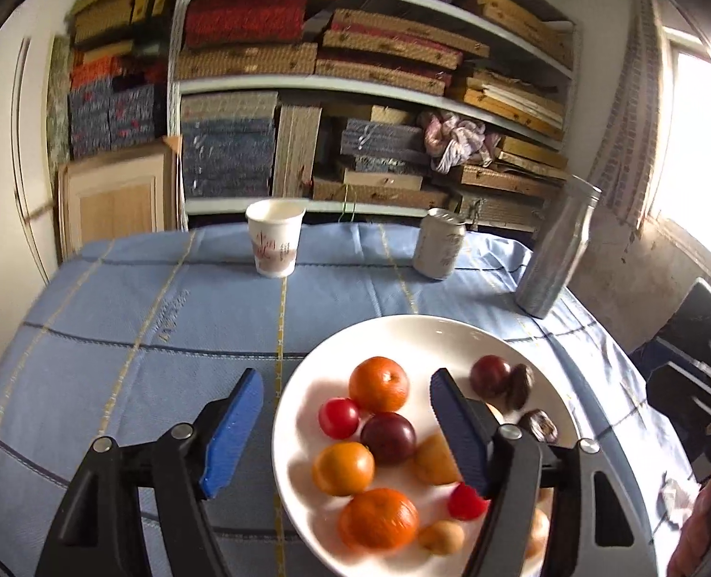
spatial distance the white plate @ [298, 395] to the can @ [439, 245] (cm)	27
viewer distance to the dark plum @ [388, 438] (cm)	17
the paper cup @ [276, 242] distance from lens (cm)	33
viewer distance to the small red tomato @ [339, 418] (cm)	18
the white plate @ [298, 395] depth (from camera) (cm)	20
